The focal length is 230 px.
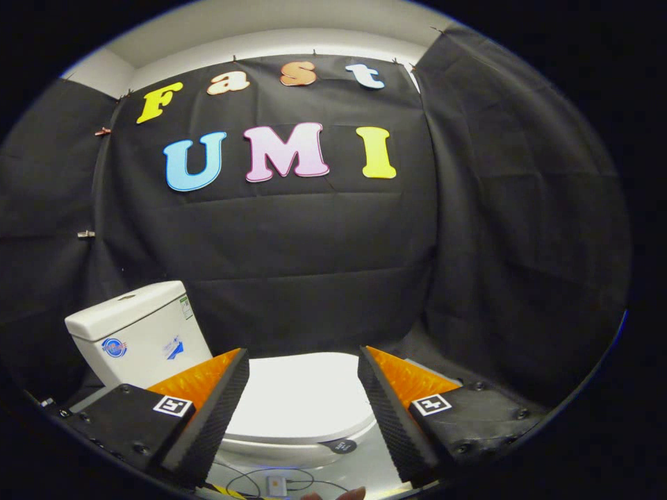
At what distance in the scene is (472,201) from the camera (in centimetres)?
83.5

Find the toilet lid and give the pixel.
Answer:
(301, 399)

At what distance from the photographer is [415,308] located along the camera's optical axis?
3.532ft

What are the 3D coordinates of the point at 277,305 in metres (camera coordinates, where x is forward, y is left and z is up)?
(0.911, 0.232, -0.270)

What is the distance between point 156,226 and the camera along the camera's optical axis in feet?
2.512

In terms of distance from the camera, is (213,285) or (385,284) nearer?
(213,285)

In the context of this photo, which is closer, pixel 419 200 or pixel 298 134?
pixel 298 134

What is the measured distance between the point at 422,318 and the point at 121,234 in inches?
63.30

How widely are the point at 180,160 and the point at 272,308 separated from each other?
0.874 metres

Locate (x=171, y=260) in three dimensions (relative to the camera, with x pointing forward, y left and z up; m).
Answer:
(0.791, 0.685, -0.043)

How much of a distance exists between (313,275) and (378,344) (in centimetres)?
55.3

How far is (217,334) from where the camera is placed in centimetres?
86.8

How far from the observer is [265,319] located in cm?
90.7

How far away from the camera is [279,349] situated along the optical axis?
943 mm

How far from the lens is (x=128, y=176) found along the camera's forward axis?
0.716 metres

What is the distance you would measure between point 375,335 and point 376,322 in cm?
8.4

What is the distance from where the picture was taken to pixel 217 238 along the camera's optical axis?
0.832m
